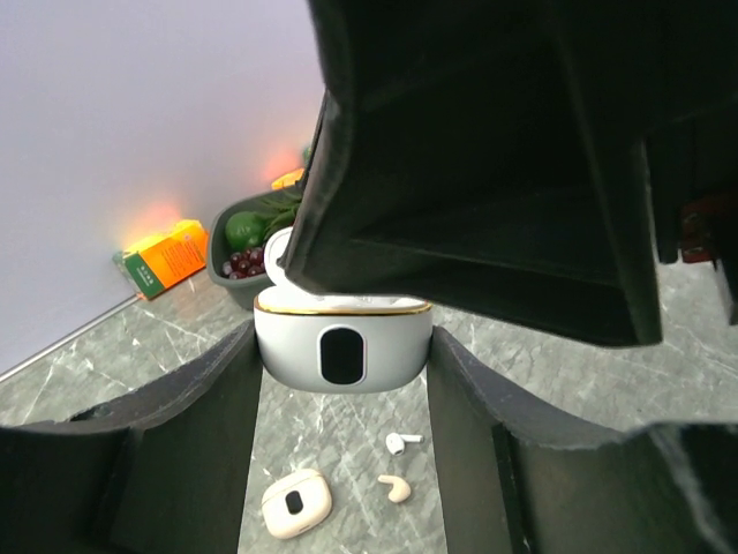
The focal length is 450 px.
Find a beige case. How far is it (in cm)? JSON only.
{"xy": [295, 502], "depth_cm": 34.6}
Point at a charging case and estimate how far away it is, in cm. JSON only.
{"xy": [337, 343], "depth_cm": 12.8}
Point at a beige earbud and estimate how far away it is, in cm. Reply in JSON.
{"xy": [398, 495], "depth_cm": 34.9}
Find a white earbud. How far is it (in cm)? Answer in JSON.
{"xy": [396, 441], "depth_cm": 39.0}
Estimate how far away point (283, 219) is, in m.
0.673
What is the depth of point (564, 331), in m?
0.079
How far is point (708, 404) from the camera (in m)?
0.370
